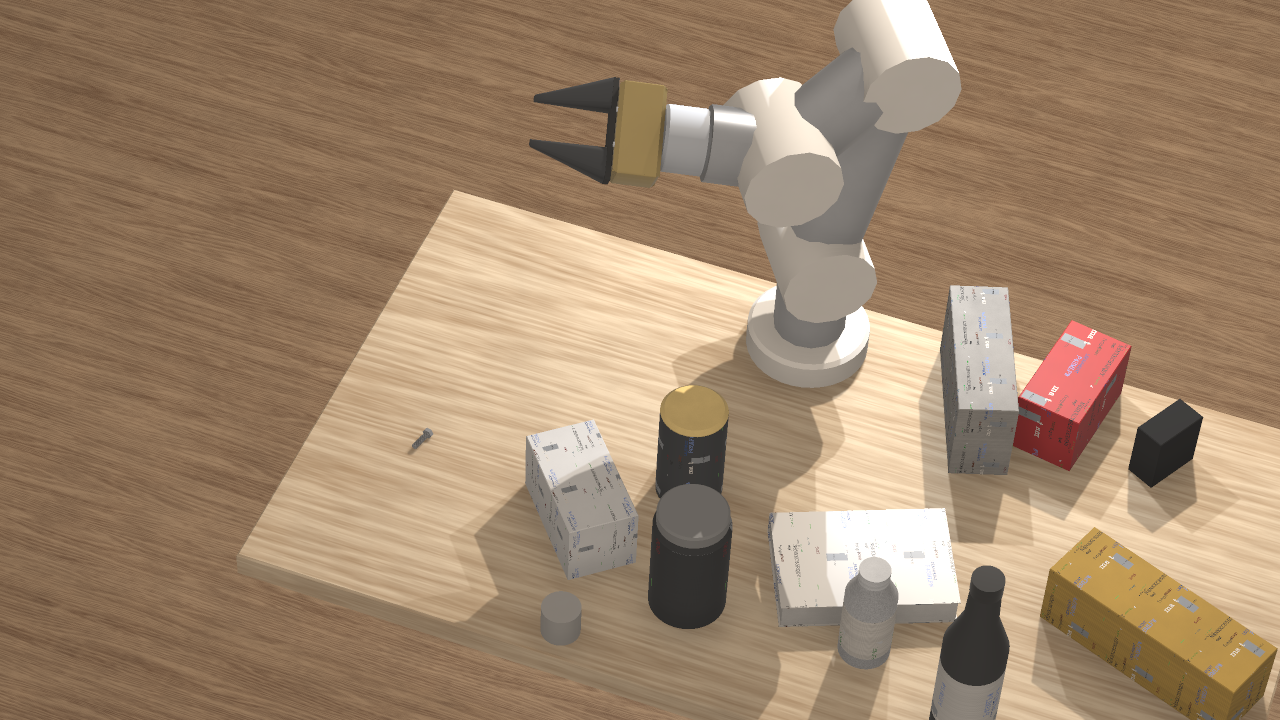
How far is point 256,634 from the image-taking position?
150.80 inches

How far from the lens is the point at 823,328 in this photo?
3.213 metres

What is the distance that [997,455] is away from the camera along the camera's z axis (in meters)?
3.149

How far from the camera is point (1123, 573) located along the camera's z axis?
9.836 ft

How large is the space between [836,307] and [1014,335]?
42.59 inches

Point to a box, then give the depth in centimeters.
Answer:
(581,499), 303.6 centimeters

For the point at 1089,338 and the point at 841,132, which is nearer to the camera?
the point at 841,132

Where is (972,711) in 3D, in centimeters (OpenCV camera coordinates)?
(30.0, 31.7, 287.9)

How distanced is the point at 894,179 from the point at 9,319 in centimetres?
121.3

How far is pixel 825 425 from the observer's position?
320.8 cm

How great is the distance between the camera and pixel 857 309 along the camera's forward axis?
3.179m

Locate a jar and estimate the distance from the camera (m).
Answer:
(690, 556), 2.939 m

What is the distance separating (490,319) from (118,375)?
0.966 metres

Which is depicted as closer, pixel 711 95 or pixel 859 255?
pixel 859 255

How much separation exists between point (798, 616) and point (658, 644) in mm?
136

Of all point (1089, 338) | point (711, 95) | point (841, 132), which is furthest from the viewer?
point (711, 95)

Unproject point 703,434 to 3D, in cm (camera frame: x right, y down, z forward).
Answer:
(6.0, 7.1, 303.6)

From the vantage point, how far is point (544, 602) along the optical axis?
2.999m

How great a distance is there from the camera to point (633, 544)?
3057mm
